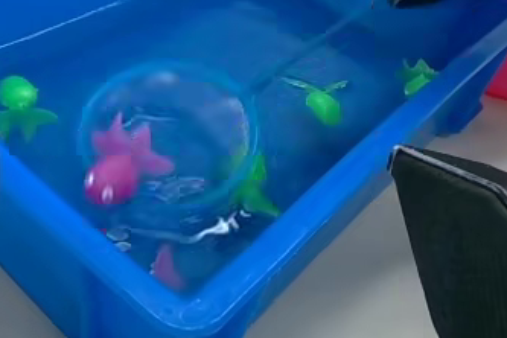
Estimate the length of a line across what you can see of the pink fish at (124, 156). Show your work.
Physical size ≈ 3.3 cm
Opposite edges: (83, 185), (149, 139)
Size in pixels = sqrt((149 - 83)^2 + (185 - 139)^2) = 80 px
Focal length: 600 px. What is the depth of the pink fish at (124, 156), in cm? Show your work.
Distance = focal length * physical size / size in pixels = 600 * 3.3 / 80 = 24.8 cm
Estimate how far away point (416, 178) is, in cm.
9.1
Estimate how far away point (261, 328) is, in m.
0.222
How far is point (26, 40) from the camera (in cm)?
28.6
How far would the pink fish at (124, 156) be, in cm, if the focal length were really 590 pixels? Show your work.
Distance = focal length * physical size / size in pixels = 590 * 3.3 / 80 = 24.3 cm
